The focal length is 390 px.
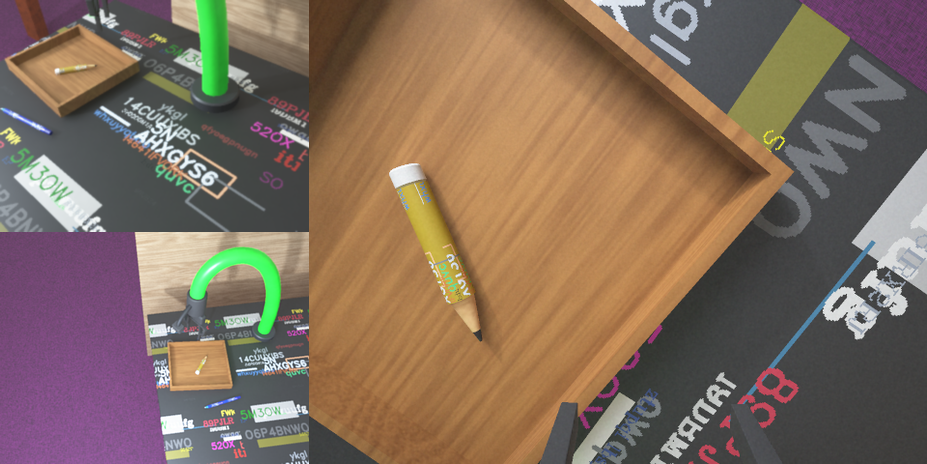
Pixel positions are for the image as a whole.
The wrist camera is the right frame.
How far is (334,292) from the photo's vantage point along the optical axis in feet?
0.624

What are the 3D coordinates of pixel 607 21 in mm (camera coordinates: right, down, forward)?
(-4, -77, 141)

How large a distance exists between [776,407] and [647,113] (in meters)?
0.157

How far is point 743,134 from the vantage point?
0.146m

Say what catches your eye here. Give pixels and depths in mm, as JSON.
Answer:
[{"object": "tray", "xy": [528, 205], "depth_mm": 178}, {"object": "marker", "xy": [436, 242], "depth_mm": 170}]

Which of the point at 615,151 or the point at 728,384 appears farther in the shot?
the point at 728,384

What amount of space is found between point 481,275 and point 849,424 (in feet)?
0.647

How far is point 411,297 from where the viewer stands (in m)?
0.189

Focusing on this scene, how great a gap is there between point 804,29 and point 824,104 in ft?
0.104

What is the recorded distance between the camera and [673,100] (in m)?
0.160

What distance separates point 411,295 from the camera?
0.189 meters

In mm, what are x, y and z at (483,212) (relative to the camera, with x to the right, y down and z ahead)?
(-62, -9, 180)

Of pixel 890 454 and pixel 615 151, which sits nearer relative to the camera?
pixel 615 151

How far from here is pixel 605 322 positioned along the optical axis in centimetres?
18.7

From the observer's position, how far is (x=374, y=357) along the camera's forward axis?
0.196 metres

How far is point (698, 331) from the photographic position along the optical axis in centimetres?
18.9

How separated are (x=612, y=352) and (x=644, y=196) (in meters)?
0.070
